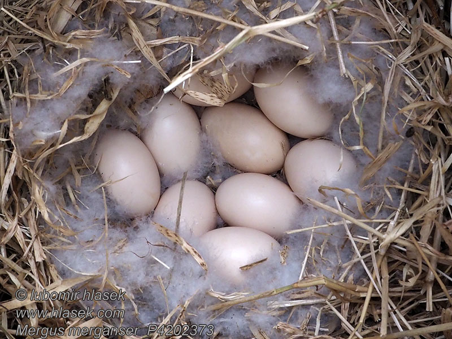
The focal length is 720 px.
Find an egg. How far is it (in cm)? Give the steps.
Position in the image: (246, 137)
Edges: (204, 110), (282, 162)
Size in pixels = sqrt((282 - 204)**2 + (162 - 110)**2) = 94 px
True size ~ 6.6 cm
Distance = focal length * true size / size in pixels = 720 * 6.6 / 94 = 50.6 cm
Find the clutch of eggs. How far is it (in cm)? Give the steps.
Position in the image: (238, 147)
Edges: (107, 188), (344, 150)
Size in pixels = sqrt((344 - 107)**2 + (188 - 150)**2) = 240 px
True size ~ 16.4 cm
Distance = focal length * true size / size in pixels = 720 * 16.4 / 240 = 49.2 cm
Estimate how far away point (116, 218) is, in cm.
49.8
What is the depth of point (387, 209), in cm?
46.6
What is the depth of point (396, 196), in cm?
46.9
